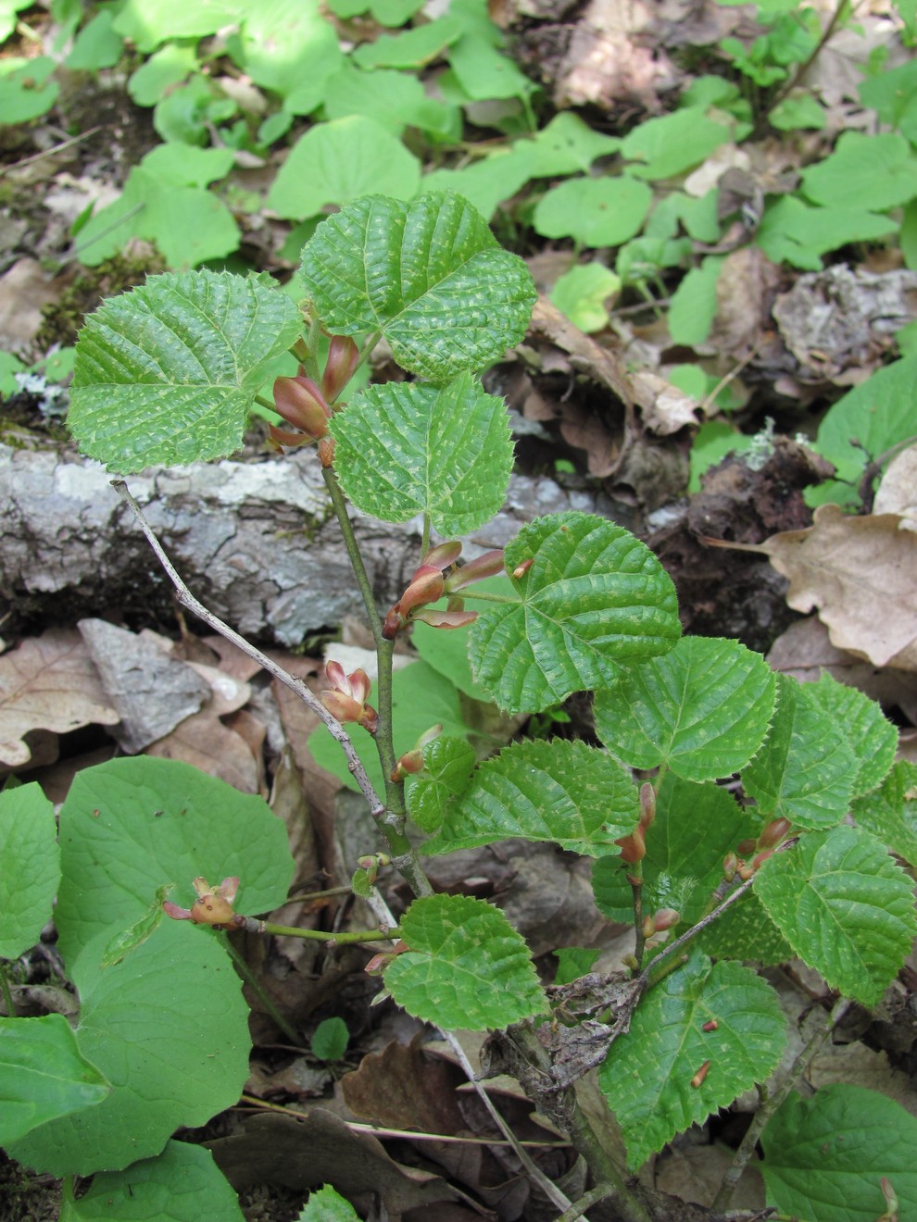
Q: distance from the broad round leaf near <151, 1051> to the dry bare stick near <258, 657>?
A: About 11.3 centimetres.
Q: Checking: how far is the spot at <438, 308> from the green leaf near <156, 851>?
A: About 18.4 centimetres.
Q: Estimate the distance from the camera to the dry bare stick near <258, 657>.
A: About 29.0 centimetres.
Q: Give the depth of the broad round leaf near <151, 1051> relative to the camera.
A: About 30.5 centimetres.
Q: Can you see whether the spot at <116, 641> or the spot at <693, 822> is farther from the camera?
A: The spot at <116, 641>.
